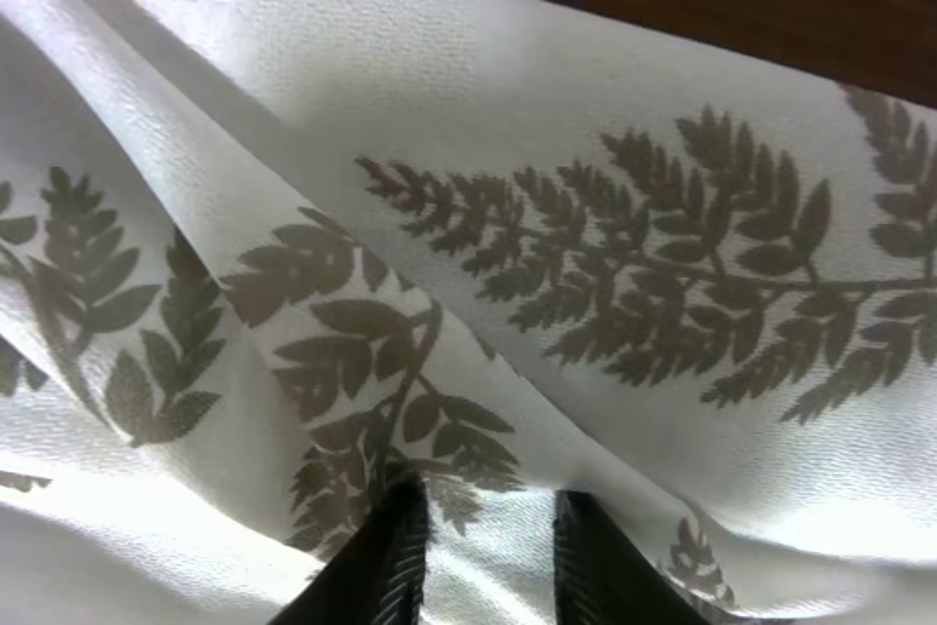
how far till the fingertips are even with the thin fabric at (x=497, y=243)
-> 7 mm.
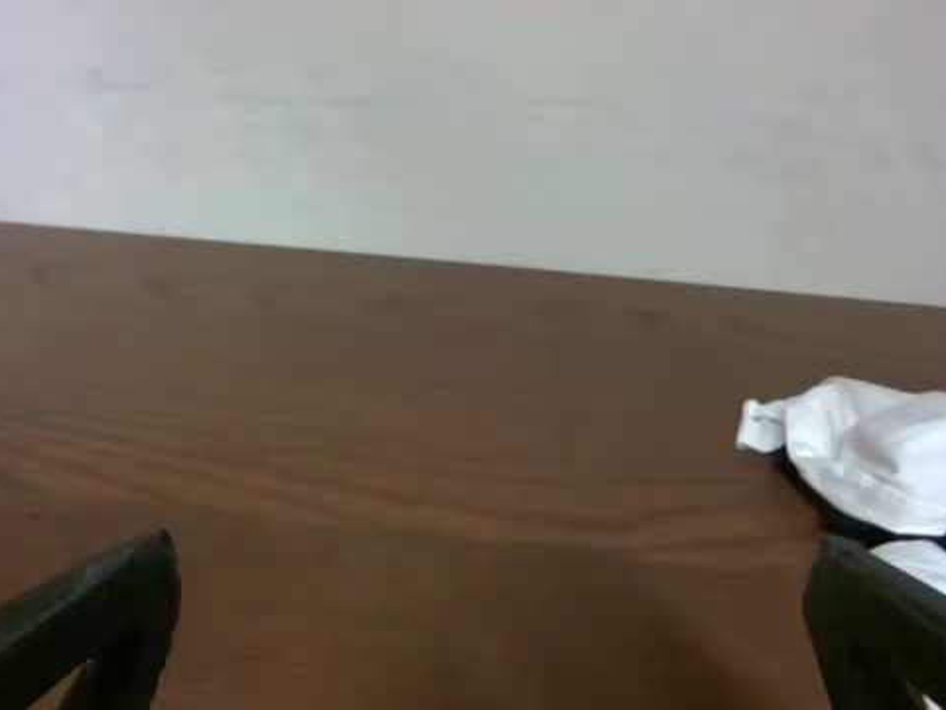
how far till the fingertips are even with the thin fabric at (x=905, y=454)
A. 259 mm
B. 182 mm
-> B
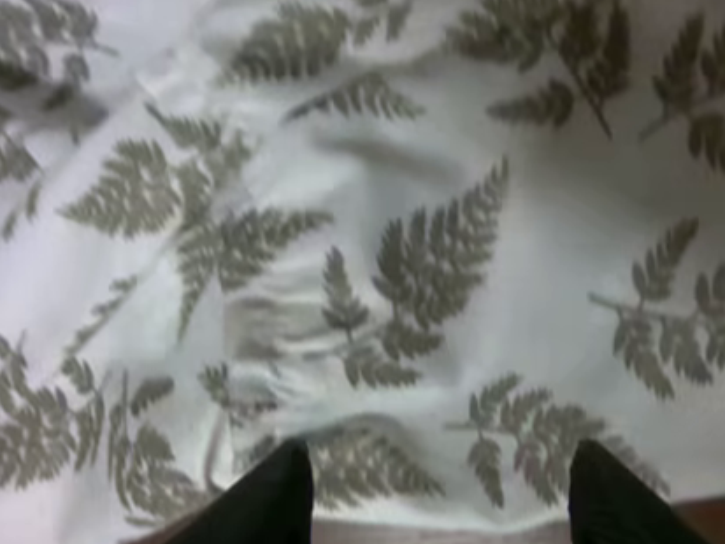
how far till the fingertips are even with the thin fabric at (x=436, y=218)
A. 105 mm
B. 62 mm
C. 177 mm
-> A
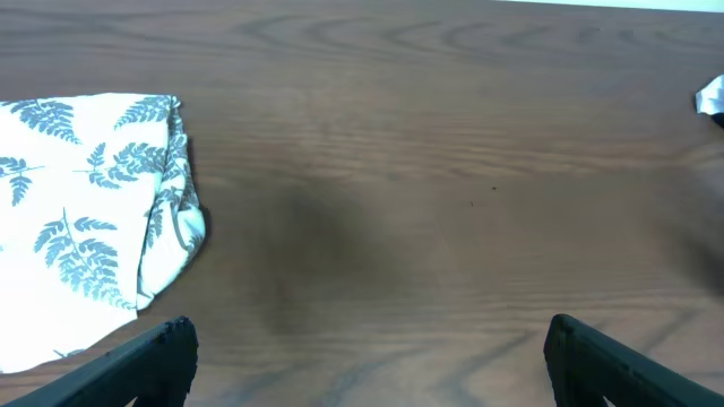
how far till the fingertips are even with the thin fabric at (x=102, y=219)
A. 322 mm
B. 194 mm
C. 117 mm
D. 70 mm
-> B
